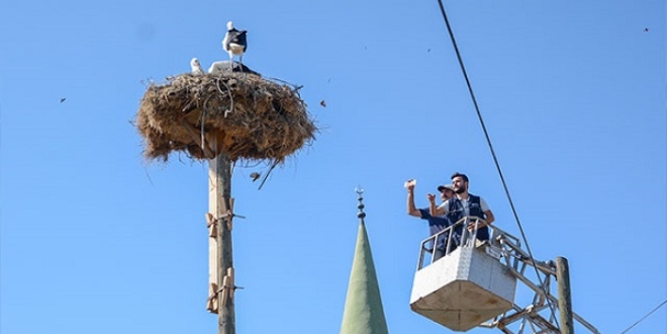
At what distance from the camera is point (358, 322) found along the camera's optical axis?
33.2m

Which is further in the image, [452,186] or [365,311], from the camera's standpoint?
[365,311]

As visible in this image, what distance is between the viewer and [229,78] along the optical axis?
1962 cm

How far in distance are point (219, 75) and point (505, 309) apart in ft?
21.7

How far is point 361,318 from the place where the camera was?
3322cm

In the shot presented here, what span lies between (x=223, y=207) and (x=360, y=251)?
16587 mm

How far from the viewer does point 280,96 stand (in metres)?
19.7

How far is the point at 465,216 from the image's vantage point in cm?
1456

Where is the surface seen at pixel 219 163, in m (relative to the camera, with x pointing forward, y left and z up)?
(19.00, 1.16, 0.04)

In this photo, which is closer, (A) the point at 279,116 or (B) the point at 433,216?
(B) the point at 433,216

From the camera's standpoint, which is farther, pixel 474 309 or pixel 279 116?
pixel 279 116

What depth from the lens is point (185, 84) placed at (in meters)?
19.5

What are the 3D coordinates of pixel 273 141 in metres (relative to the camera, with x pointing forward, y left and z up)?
(19.64, 0.64, 0.27)

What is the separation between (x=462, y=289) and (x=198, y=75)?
6.83 m

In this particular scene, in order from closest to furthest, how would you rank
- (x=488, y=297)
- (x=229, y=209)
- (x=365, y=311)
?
1. (x=488, y=297)
2. (x=229, y=209)
3. (x=365, y=311)

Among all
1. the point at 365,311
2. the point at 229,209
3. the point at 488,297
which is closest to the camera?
the point at 488,297

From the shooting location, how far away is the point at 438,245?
47.5 feet

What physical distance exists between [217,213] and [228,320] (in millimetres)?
1268

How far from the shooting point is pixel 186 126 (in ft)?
64.0

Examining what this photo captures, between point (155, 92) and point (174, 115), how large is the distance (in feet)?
1.20

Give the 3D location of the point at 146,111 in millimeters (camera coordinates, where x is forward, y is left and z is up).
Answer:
(19562, 1974, 580)

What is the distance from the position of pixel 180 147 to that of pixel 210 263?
2.02 m

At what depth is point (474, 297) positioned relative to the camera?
13828 millimetres
